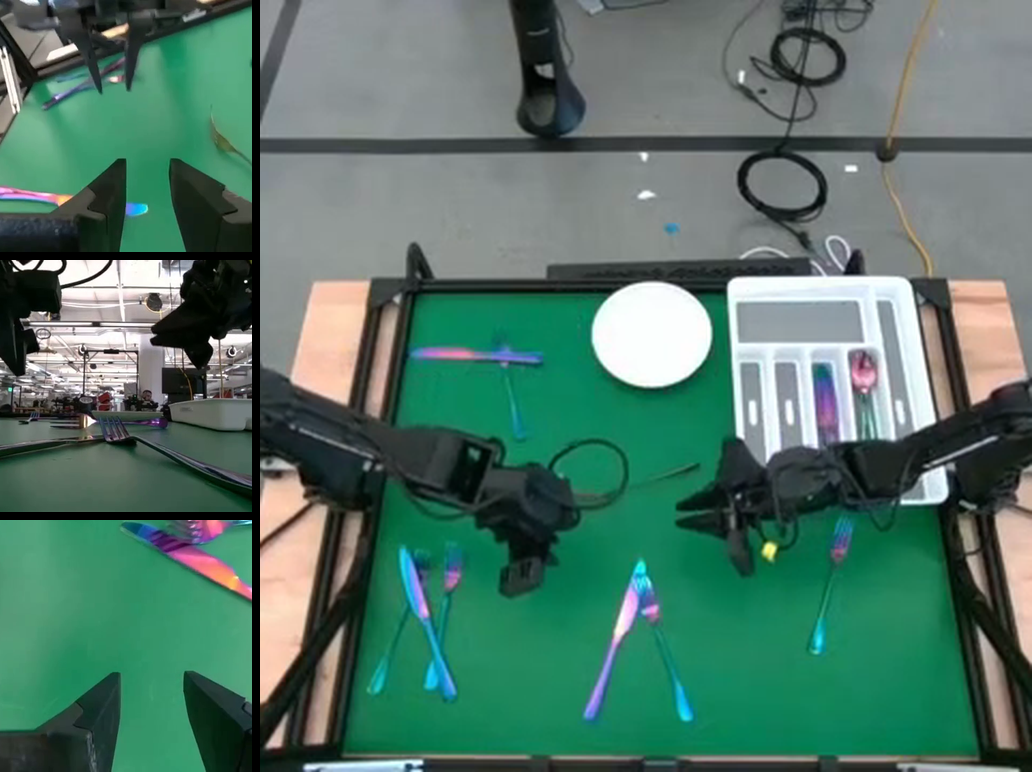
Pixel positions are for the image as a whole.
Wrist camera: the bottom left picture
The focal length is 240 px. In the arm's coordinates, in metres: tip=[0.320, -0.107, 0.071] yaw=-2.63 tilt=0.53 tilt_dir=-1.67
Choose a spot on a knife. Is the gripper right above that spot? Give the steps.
Knife: pixel (225, 576)
Spot straight below the gripper: (115, 676)
Error right in the picture ≈ 0.098 m
Error up in the picture ≈ 0.084 m
Picture right, in the arm's axes = (cos(yaw), sin(yaw)) = (cos(-2.63), sin(-2.63)) = (-0.872, -0.490)
Picture up, in the arm's axes = (-sin(yaw), cos(yaw)) = (0.490, -0.872)
Move = error right × picture right + error up × picture up = 0.098 × (-0.872, -0.490) + 0.084 × (0.490, -0.872) = (-0.044, -0.121) m
New position = tip + move = (0.320, -0.107) + (-0.044, -0.121) = (0.276, -0.228) m
Distance to move = √((-0.044)² + (-0.121)²) = 0.129 m
Lined up (within 0.02 m)? 0.129 ≥ 0.02, so no
